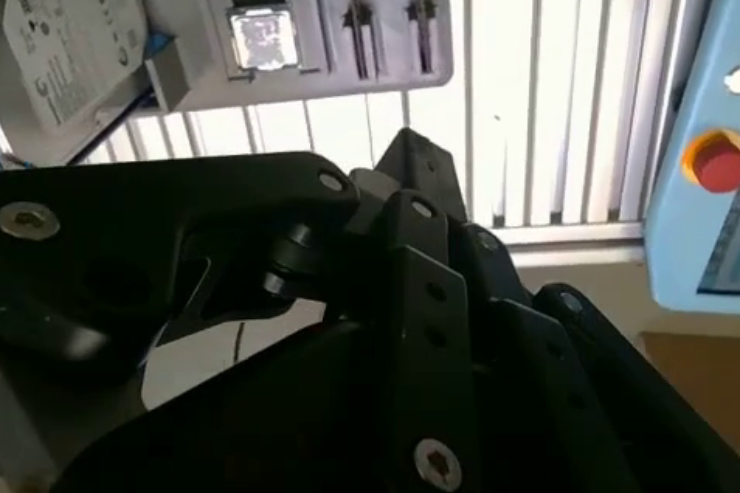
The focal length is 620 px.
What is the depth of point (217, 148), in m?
0.40
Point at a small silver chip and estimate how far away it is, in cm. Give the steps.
Location: (264, 39)
Edge pixels: (232, 43), (294, 34)
Size in the image = sqrt((294 - 232)^2 + (43 - 34)^2) = 63 px
Real size: about 3.6 cm
Distance = focal length * real size / size in the image = 620 * 3.6 / 63 = 35.4 cm
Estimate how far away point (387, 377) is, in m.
0.07
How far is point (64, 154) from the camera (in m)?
0.27
